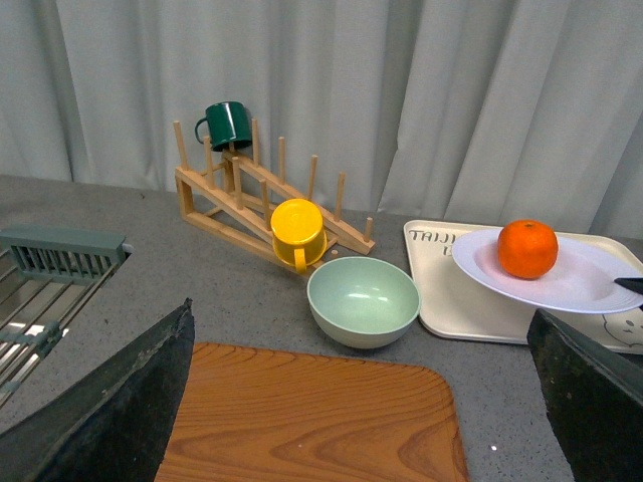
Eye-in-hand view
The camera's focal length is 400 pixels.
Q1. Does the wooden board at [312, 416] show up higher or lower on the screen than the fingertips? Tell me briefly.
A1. In the image, the wooden board at [312, 416] appears lower than the fingertips.

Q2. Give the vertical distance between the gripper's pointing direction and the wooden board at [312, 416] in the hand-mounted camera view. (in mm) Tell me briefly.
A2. 275 millimeters down in the tool frame.

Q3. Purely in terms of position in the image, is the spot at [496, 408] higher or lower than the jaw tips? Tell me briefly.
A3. The spot at [496, 408] is lower in the image.

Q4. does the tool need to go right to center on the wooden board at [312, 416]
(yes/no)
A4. No

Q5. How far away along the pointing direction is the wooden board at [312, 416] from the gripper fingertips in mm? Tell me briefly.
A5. 179 millimeters.

